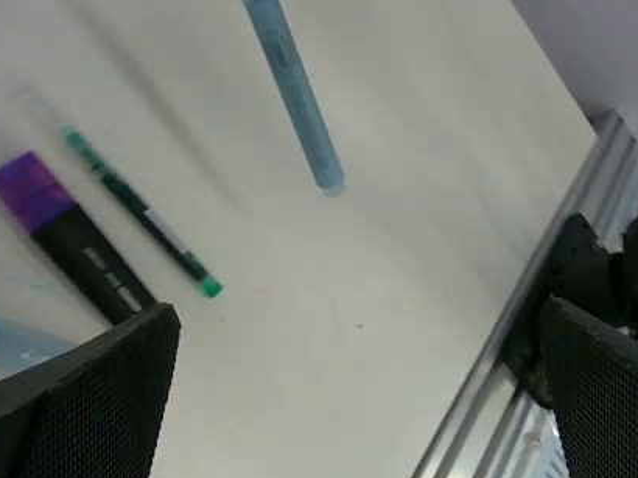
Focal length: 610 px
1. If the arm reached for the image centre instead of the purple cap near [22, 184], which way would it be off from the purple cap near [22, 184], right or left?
Right
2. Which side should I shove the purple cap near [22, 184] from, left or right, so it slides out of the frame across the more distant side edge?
Left
